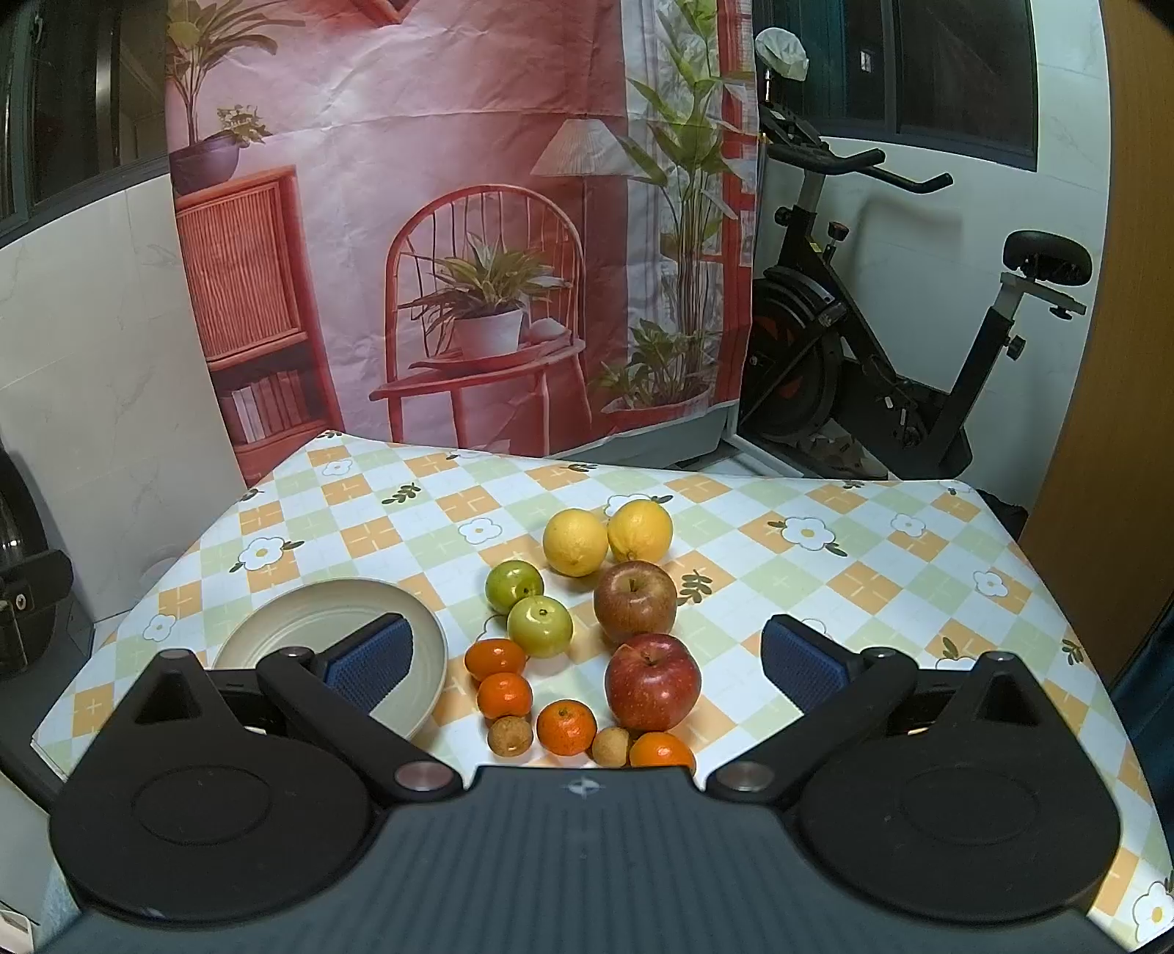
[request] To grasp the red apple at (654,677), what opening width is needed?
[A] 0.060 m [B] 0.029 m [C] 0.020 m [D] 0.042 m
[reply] [A]
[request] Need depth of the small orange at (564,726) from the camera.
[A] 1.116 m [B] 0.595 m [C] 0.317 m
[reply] [C]
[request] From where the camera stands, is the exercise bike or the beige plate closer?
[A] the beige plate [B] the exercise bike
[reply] [A]
